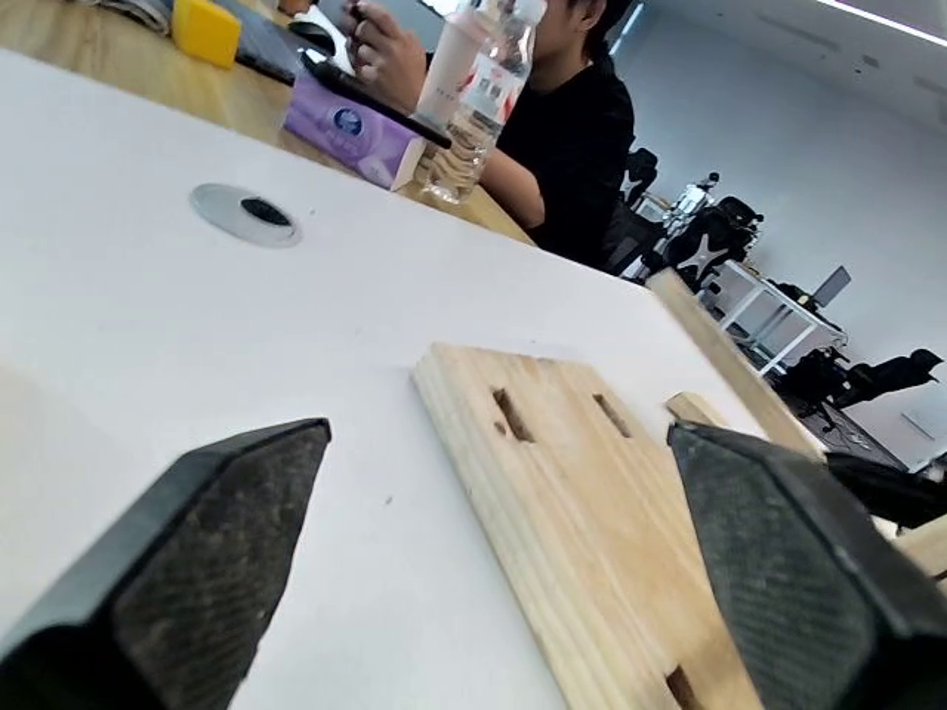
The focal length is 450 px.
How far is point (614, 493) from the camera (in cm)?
21.6
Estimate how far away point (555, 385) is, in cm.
26.2
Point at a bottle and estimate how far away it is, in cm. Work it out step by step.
Pixel: (500, 67)
Opposite edges: (465, 87), (512, 109)
Size in pixels = √((512 − 465)² + (109 − 87)²) = 52 px
Actual size ≈ 6.2 cm
Distance = focal length × actual size ÷ size in pixels = 450 × 6.2 ÷ 52 = 53.7 cm
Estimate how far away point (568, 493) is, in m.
0.197
